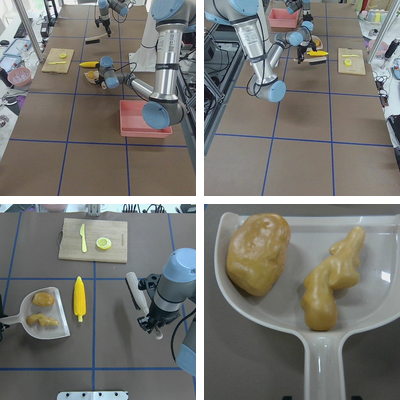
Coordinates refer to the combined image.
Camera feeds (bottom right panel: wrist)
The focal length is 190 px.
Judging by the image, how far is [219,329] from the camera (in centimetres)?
22.6

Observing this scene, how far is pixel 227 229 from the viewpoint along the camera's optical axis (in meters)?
0.227

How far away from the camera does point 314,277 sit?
197 mm

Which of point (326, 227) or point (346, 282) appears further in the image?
point (326, 227)

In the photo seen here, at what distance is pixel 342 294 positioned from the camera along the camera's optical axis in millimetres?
230

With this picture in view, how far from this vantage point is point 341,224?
0.252m

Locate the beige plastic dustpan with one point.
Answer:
[390,298]

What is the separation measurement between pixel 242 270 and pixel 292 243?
0.089 meters

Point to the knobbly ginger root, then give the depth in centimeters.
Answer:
(330, 291), 19.7 centimeters

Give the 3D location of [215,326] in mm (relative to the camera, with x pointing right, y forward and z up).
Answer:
(-101, 227, -29)

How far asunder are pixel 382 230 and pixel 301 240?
108mm

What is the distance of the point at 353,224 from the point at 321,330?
15.1 cm

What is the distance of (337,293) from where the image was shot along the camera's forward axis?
0.231 metres

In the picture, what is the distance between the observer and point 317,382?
0.494 feet

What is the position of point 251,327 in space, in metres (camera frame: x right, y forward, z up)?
(-0.060, 0.225, -0.030)

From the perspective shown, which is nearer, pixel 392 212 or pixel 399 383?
pixel 399 383

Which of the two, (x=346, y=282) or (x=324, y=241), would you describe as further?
(x=324, y=241)

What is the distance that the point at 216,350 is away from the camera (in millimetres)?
220

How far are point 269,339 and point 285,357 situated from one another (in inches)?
1.08
